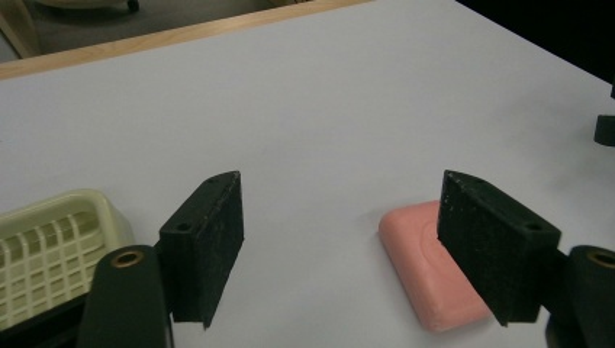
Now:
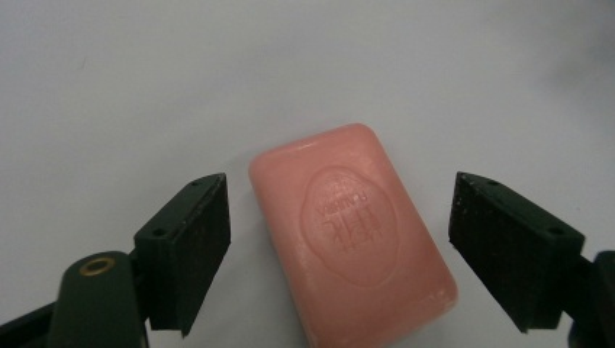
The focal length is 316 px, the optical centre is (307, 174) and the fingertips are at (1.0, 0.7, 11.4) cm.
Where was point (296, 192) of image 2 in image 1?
[416, 231]
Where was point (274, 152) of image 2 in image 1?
[402, 209]
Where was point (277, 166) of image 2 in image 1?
[405, 215]
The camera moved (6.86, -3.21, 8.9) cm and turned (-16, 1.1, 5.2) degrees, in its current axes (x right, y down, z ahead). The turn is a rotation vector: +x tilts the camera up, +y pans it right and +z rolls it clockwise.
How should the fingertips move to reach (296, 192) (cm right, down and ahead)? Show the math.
In image 1: (416, 231)
Lens distortion: small
Without the rotation = (416, 231) rotated by (16, -1.1, -5.2) degrees = (409, 132)
Parallax in x = 409 - 296 = 113 px
Pixels from centre = 409 - 307 = 102 px
Depth = (focal length * move right - pixels from centre * move ahead) / parallax = (316 * 6.86 - 102 * 8.9) / 113 = (2167.76 - 907.8) / 113 = 1259.96 / 113 = 11.2 cm
Right of the camera = (x - centre x) * depth / focal length = (296 - 307) * 11.2 / 316 = -0.4 cm
Down from the camera = (y - centre y) * depth / focal length = (192 - 174) * 11.2 / 316 = 0.6 cm
From the fingertips = (right, down, depth) - fingertips = (-0.4, 0.6, 11.2) - (1.0, 0.7, 11.4) = (-1.4, -0.1, -0.2) cm
Between the fingers? yes
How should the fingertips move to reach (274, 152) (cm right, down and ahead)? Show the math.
In image 1: (402, 209)
Lens distortion: small
Without the rotation = (402, 209) rotated by (16, -1.1, -5.2) degrees = (395, 112)
Parallax in x = 395 - 274 = 121 px
Pixels from centre = 395 - 307 = 88 px
Depth = (focal length * move right - pixels from centre * move ahead) / parallax = (316 * 6.86 - 88 * 8.9) / 121 = (2167.76 - 783.2) / 121 = 1384.56 / 121 = 11.4 cm
Right of the camera = (x - centre x) * depth / focal length = (274 - 307) * 11.4 / 316 = -1.2 cm
Down from the camera = (y - centre y) * depth / focal length = (152 - 174) * 11.4 / 316 = -0.8 cm
From the fingertips = (right, down, depth) - fingertips = (-1.2, -0.8, 11.4) - (1.0, 0.7, 11.4) = (-2.2, -1.5, 0.0) cm
Between the fingers? maybe
